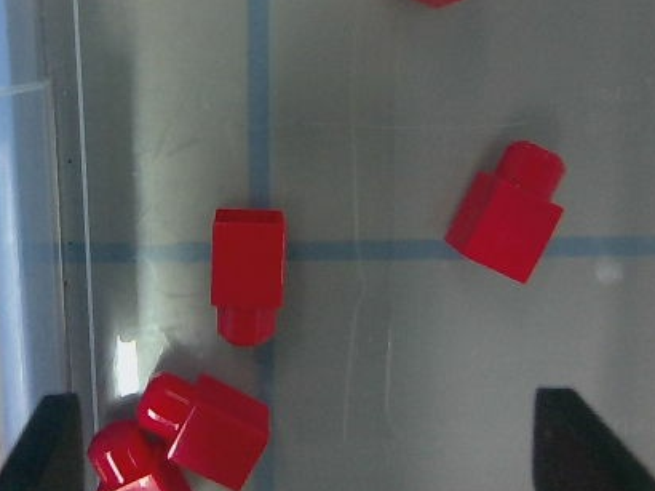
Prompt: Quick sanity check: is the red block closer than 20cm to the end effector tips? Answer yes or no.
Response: yes

